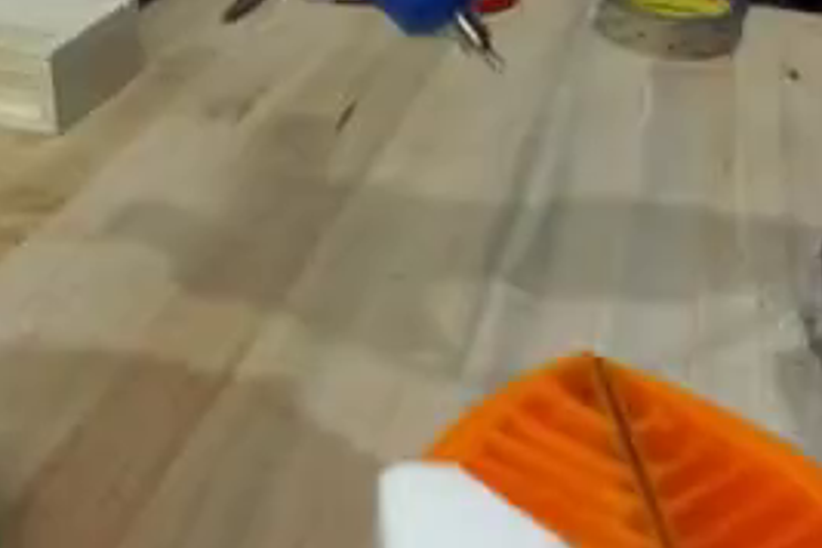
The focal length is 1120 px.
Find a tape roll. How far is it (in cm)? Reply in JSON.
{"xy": [675, 20], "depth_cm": 79.3}
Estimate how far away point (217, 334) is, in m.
0.491
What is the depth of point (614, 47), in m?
0.811
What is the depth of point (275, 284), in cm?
52.6
